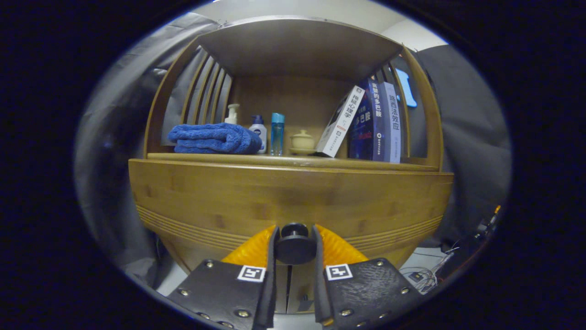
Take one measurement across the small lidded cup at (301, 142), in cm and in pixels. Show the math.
Real span ≈ 7.3 cm
Edges: (290, 142), (315, 142)
Span in the image = 315 − 290 = 25 px
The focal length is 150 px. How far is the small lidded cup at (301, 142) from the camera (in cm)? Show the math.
Depth = focal length × real span ÷ span in the image = 150 × 7.3 ÷ 25 = 43.8 cm
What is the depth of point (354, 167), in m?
0.172
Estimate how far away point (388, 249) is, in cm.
18.6
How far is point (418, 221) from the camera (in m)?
0.186
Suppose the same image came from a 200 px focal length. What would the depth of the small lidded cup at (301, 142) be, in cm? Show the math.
Depth = focal length × real span ÷ span in the image = 200 × 7.3 ÷ 25 = 58.4 cm
